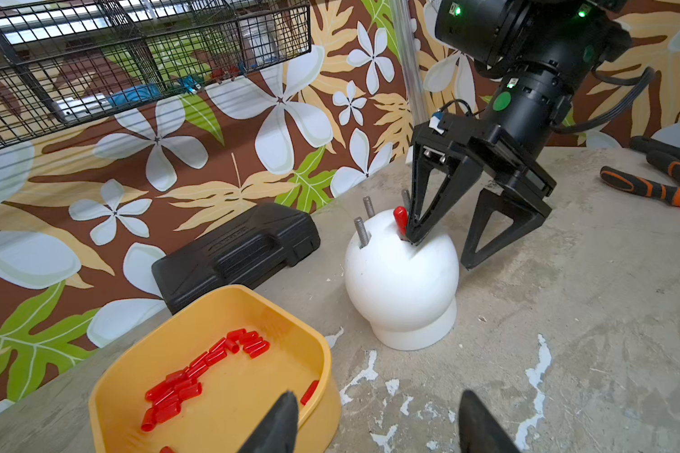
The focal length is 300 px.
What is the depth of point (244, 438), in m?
0.279
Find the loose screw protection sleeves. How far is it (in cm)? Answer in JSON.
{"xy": [183, 389], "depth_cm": 33.5}
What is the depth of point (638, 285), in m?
0.297
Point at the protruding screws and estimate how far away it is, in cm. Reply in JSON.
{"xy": [362, 233], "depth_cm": 28.2}
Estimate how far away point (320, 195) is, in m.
0.725
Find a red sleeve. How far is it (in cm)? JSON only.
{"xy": [399, 218], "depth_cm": 27.1}
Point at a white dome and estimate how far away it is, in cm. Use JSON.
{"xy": [399, 289], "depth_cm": 26.6}
